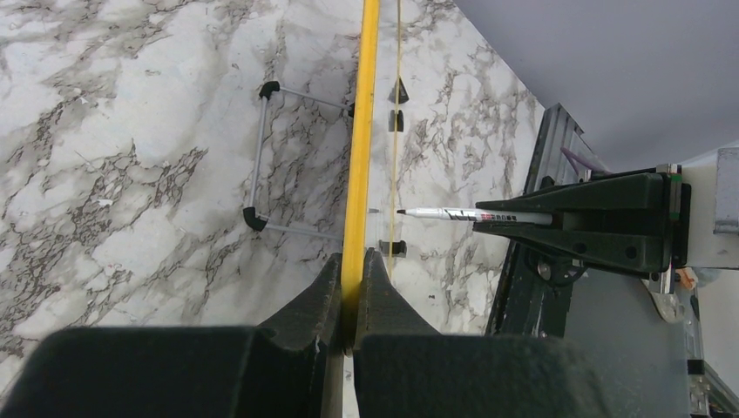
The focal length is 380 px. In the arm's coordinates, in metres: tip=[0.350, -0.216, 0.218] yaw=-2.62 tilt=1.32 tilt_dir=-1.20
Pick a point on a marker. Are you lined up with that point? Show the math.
Marker: pixel (450, 213)
Spot straight below the gripper: (232, 321)
Offset right in the picture ≈ 0.124 m
Offset up in the picture ≈ 0.074 m
Picture right, in the arm's axes = (cos(yaw), sin(yaw)) = (cos(-2.62), sin(-2.62)) = (-0.867, -0.498)
Picture up, in the arm's axes = (-sin(yaw), cos(yaw)) = (0.498, -0.867)
Move = offset right × picture right + offset up × picture up = 0.124 × (-0.867, -0.498) + 0.074 × (0.498, -0.867) = (-0.071, -0.126) m
Target = tip + move = (0.350, -0.216) + (-0.071, -0.126) = (0.279, -0.342) m
Length of the move = √((-0.071)² + (-0.126)²) = 0.145 m
Lined up (within 0.02 m)? 0.145 ≥ 0.02, so no
